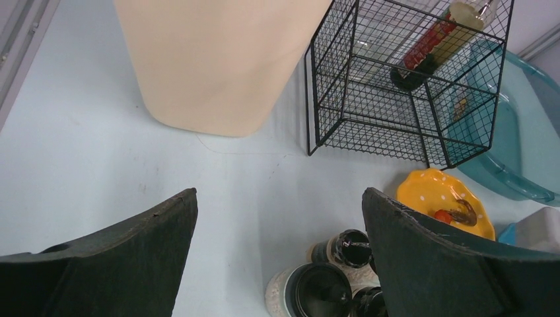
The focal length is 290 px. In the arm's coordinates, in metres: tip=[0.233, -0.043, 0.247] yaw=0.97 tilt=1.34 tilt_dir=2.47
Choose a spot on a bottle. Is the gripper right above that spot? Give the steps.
Bottle: at (446, 36)
Where the gripper would land: (227, 257)
Error right in the image: about 0.292 m
Error up in the image: about 0.313 m
Image right, in the arm's axes = (cos(yaw), sin(yaw)) = (cos(0.97), sin(0.97)) = (0.565, 0.825)
Image up, in the arm's axes = (-sin(yaw), cos(yaw)) = (-0.825, 0.565)
Move = error right * image right + error up * image up = 0.292 * (0.565, 0.825) + 0.313 * (-0.825, 0.565) = (-0.093, 0.418) m
New position = tip + move = (0.233, -0.043) + (-0.093, 0.418) = (0.140, 0.375) m
Length of the move = sqrt((-0.093)^2 + 0.418^2) = 0.428 m
Lined up (within 0.02 m)? 0.428 >= 0.02, so no
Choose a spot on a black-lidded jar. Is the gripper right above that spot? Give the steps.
Black-lidded jar: at (308, 290)
Where the gripper would land: (227, 257)
Error right in the image: about 0.066 m
Error up in the image: about -0.041 m
Image right, in the arm's axes = (cos(yaw), sin(yaw)) = (cos(0.97), sin(0.97)) = (0.565, 0.825)
Image up, in the arm's axes = (-sin(yaw), cos(yaw)) = (-0.825, 0.565)
Move = error right * image right + error up * image up = 0.066 * (0.565, 0.825) + (-0.041) * (-0.825, 0.565) = (0.071, 0.031) m
New position = tip + move = (0.233, -0.043) + (0.071, 0.031) = (0.304, -0.012) m
Length of the move = sqrt(0.071^2 + 0.031^2) = 0.077 m
Lined up (within 0.02 m)? 0.077 >= 0.02, so no
